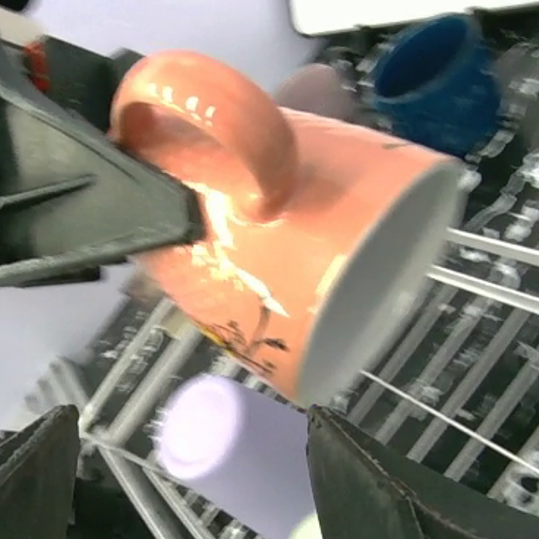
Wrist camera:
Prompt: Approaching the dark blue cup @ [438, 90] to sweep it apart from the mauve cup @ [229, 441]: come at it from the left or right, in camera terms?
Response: Left.

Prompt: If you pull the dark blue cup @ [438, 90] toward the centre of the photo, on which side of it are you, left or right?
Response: Left.

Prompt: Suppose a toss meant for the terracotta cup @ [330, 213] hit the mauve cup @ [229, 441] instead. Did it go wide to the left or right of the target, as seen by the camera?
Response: Left.

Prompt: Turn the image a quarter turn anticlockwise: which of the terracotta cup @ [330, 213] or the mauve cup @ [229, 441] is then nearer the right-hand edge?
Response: The mauve cup.

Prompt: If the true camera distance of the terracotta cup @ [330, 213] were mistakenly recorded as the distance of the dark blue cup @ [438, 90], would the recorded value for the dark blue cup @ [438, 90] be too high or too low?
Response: Too low.

